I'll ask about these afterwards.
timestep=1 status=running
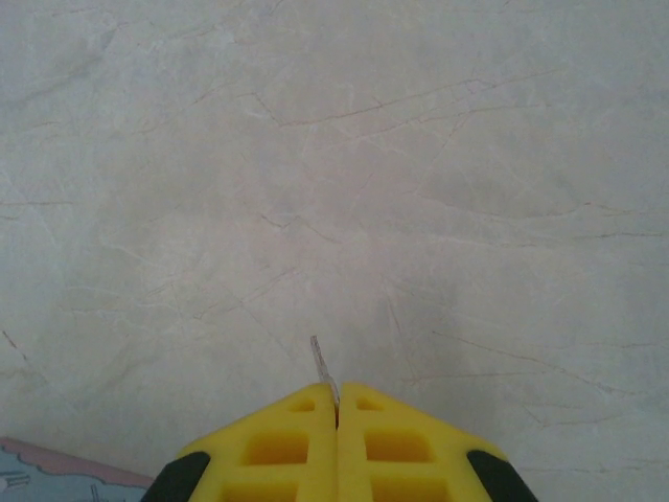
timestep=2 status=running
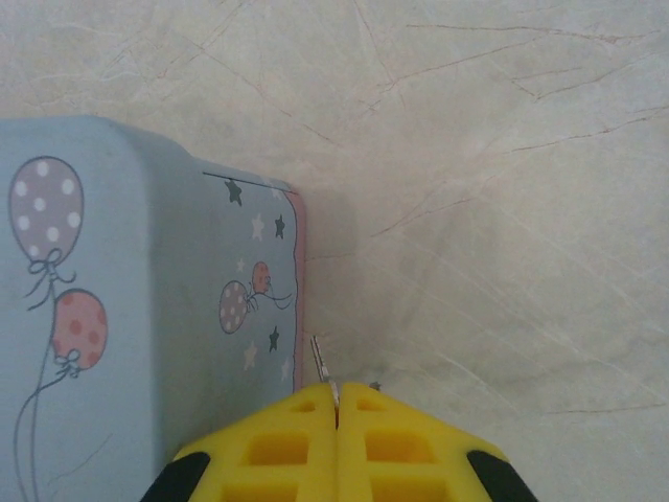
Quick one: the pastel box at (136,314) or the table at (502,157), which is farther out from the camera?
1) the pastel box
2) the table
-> 2
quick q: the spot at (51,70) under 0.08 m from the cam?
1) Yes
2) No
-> 2
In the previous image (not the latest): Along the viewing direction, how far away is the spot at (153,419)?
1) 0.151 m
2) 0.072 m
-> 1
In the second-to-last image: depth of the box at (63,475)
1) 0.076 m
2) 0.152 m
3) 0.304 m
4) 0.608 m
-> 2
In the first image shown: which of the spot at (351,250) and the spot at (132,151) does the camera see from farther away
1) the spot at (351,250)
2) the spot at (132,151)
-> 2
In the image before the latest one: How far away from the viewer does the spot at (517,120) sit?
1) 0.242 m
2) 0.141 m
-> 2
